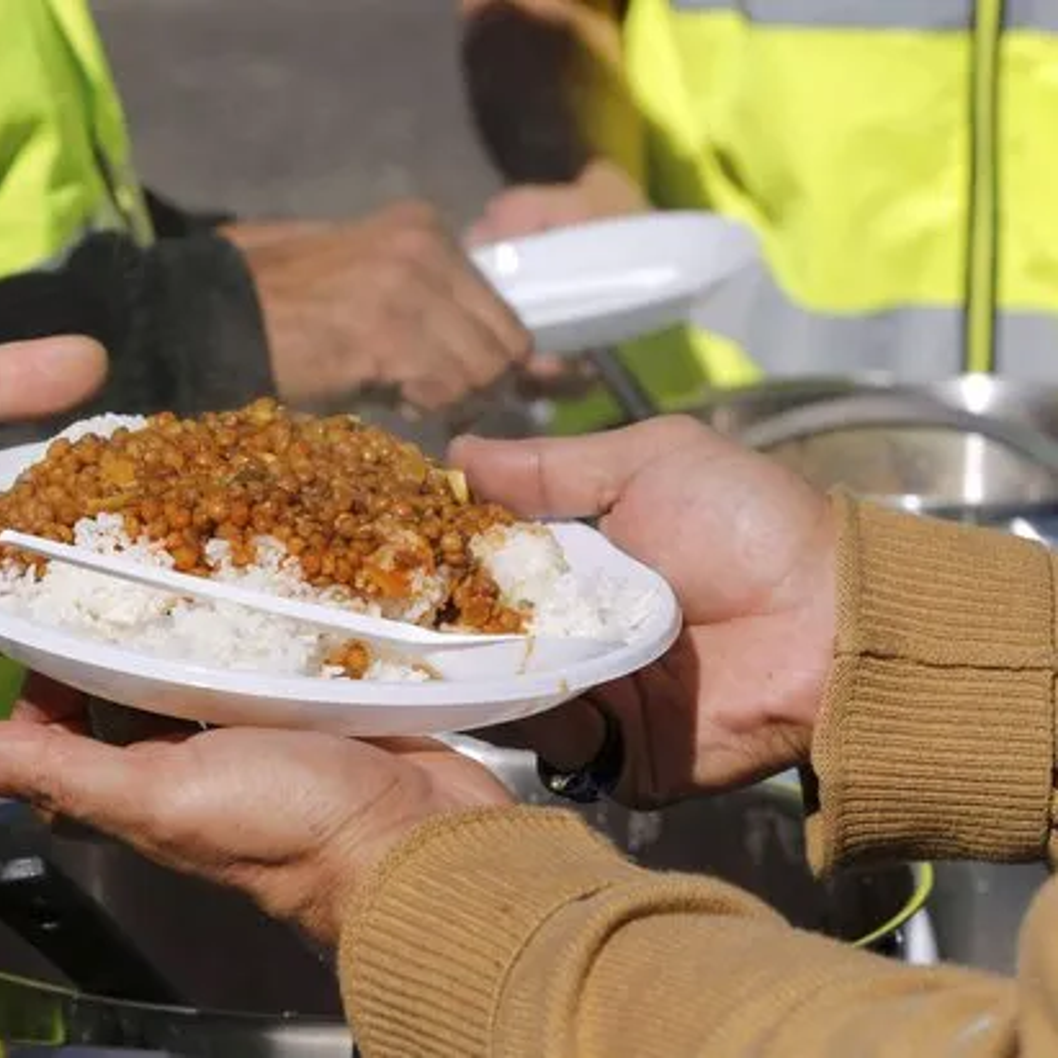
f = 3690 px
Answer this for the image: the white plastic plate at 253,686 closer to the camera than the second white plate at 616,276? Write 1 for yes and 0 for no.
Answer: 1
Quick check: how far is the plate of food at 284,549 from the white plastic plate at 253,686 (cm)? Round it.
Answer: around 8 cm
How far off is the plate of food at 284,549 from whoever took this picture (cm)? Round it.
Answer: around 117 cm
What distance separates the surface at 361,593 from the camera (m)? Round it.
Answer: around 1.16 m
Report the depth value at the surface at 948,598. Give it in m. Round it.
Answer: around 1.24 m
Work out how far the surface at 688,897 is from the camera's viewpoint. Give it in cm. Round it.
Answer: around 103 cm
